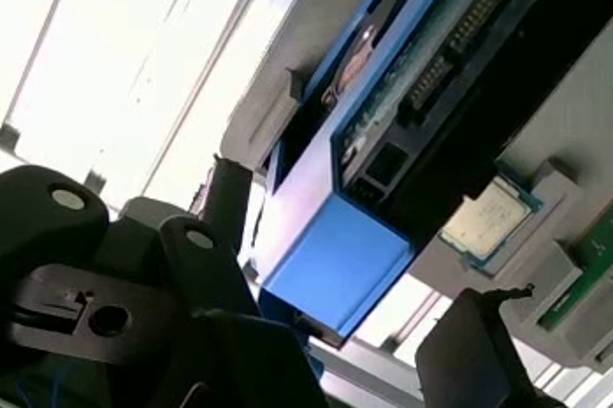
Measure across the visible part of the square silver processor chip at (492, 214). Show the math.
Physical size: about 3.3 cm
Edges: (458, 248), (517, 190)
Size in the image = sqrt((517 - 458)^2 + (248 - 190)^2) = 83 px
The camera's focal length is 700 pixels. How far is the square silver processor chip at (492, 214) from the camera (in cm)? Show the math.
Distance = focal length * physical size / size in the image = 700 * 3.3 / 83 = 27.8 cm
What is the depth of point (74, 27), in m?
0.267
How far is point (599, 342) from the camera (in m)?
0.305
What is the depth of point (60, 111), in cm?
28.4
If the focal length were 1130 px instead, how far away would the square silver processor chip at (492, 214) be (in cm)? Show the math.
Distance = focal length * physical size / size in the image = 1130 * 3.3 / 83 = 44.9 cm
